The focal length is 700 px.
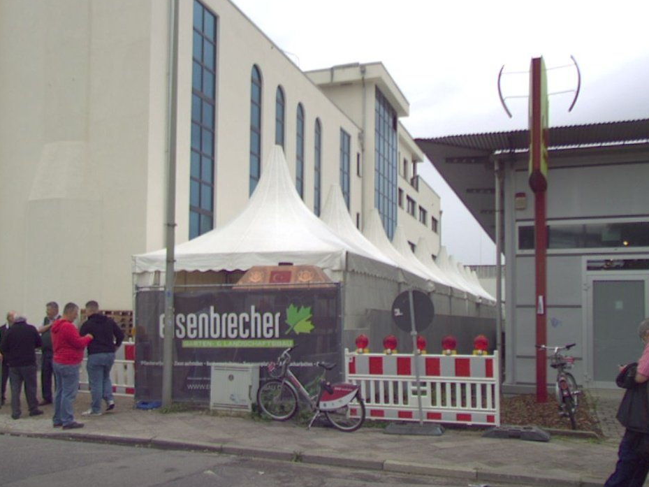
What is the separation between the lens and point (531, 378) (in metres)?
14.2

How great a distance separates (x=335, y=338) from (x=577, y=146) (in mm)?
6705

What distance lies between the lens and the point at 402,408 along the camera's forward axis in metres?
12.3

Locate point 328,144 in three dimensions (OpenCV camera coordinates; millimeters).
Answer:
(140, -4620, 34025)

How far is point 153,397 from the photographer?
11.0 meters

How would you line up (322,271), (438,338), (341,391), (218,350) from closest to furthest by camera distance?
(341,391) < (218,350) < (322,271) < (438,338)

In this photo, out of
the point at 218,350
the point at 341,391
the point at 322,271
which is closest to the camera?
the point at 341,391

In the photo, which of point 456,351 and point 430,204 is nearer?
point 456,351

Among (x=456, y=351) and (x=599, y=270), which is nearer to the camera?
(x=599, y=270)

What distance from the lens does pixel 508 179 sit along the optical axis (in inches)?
583

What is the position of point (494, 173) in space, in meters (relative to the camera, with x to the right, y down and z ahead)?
(3.50, -1.40, 15.06)

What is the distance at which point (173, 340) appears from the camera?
10974mm

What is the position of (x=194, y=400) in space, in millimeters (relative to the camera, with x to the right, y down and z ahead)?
(-2088, 2444, 10918)

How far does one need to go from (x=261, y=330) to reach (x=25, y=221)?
1106 centimetres

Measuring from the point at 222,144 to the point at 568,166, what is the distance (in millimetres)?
11705

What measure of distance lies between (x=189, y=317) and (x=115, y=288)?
8017 mm

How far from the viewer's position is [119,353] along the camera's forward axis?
10785 millimetres

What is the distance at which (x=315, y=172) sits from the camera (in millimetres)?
32200

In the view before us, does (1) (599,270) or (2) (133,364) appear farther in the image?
(1) (599,270)

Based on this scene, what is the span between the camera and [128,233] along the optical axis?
18254 mm

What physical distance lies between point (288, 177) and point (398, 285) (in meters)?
4.17

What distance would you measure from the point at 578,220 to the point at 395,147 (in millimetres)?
32289

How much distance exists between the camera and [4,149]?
781 inches
